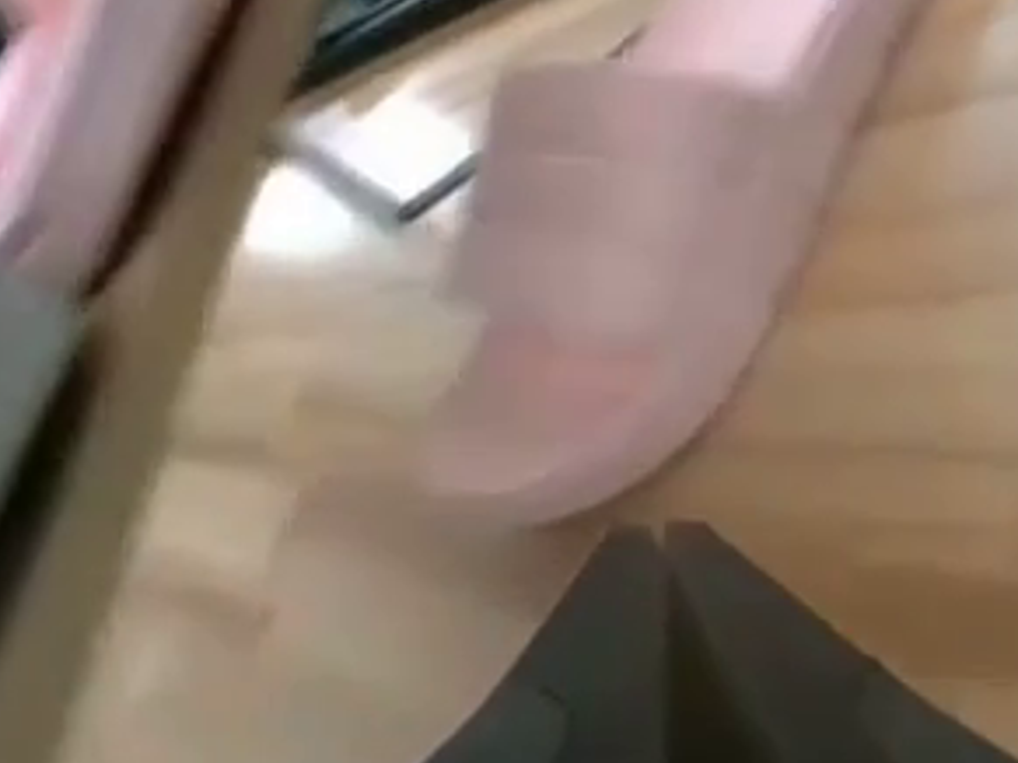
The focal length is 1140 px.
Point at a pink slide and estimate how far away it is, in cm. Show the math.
Position in the image: (662, 155)
Edges: (576, 67), (829, 186)
Size in the image = sqrt((829 - 576)**2 + (186 - 67)**2) = 280 px
Actual size ~ 7.2 cm
Depth = focal length * actual size / size in the image = 1140 * 7.2 / 280 = 29.3 cm
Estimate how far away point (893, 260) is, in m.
0.27
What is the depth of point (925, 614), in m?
0.22
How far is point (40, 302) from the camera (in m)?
0.18
